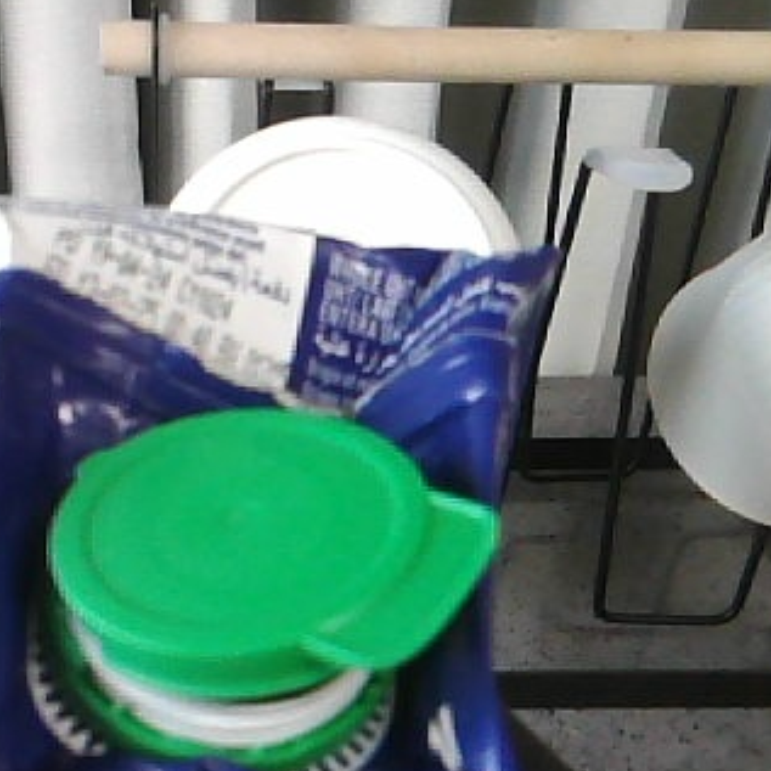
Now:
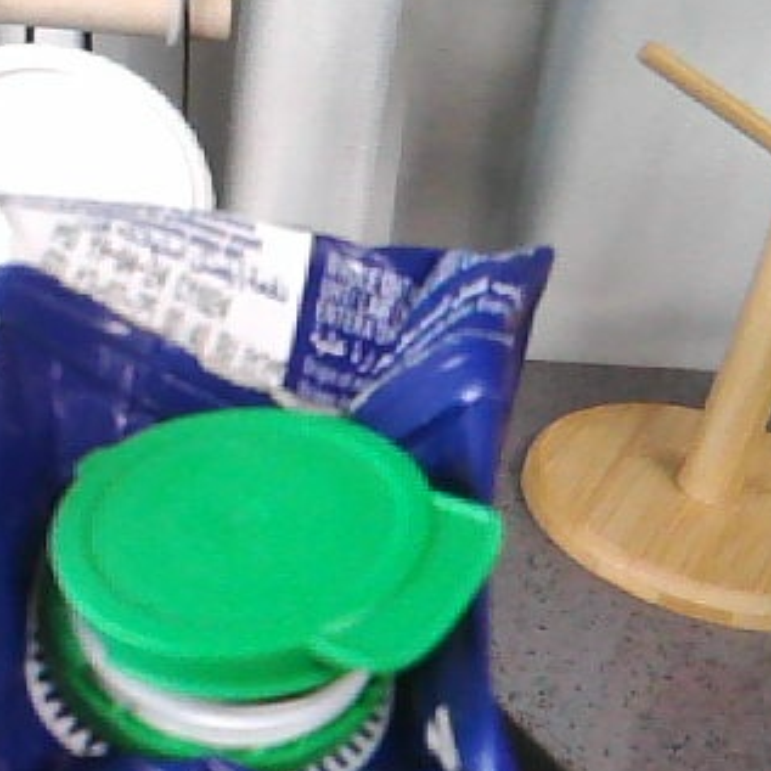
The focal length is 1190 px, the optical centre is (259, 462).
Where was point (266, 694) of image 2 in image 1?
moved
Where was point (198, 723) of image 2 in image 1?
moved
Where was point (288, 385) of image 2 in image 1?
moved
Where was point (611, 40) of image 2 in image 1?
out of view
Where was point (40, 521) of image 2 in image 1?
on the gripper
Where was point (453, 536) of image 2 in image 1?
moved
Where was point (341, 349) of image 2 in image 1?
moved
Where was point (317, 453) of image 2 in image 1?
moved
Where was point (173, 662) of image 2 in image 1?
moved
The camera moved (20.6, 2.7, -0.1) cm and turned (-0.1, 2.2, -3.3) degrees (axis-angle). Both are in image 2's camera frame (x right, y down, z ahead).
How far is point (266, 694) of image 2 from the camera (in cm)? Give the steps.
Same point in image 1: it moved, so can't triangulate
Depth ≈ 8.3 cm
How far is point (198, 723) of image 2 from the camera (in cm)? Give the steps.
Same point in image 1: it moved, so can't triangulate
Depth ≈ 8.4 cm
